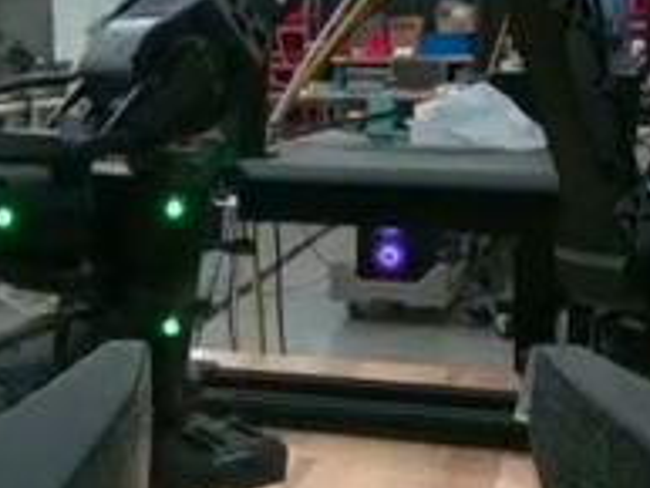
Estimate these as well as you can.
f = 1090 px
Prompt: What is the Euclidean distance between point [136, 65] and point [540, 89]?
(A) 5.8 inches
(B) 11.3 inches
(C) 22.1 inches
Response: (B) 11.3 inches

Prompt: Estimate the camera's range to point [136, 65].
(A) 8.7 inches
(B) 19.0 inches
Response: (B) 19.0 inches

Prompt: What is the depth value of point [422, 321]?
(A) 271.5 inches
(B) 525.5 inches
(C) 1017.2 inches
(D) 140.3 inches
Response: (D) 140.3 inches

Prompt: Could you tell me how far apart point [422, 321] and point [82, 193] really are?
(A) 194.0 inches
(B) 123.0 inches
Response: (B) 123.0 inches

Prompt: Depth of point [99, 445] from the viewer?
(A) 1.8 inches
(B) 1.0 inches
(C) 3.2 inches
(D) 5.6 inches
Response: (C) 3.2 inches

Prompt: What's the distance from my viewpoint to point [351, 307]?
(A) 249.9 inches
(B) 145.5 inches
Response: (B) 145.5 inches

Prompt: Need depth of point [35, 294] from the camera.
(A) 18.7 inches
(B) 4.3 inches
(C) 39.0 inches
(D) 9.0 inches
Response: (A) 18.7 inches

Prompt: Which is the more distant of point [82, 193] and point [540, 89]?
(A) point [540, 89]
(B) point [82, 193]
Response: (A) point [540, 89]

